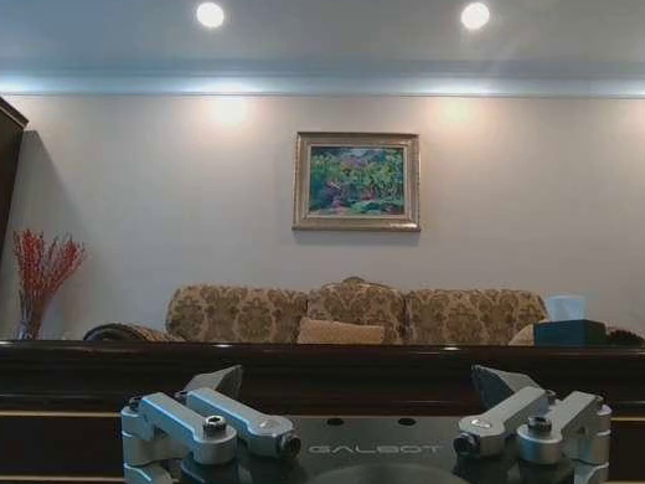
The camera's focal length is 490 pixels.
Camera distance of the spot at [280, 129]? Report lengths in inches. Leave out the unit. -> 130.2
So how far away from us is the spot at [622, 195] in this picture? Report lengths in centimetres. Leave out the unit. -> 309.7
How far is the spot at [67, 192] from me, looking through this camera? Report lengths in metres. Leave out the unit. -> 3.218
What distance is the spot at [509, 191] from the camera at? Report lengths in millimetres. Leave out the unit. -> 3129
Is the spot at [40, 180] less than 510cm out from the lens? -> yes
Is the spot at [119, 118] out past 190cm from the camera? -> yes
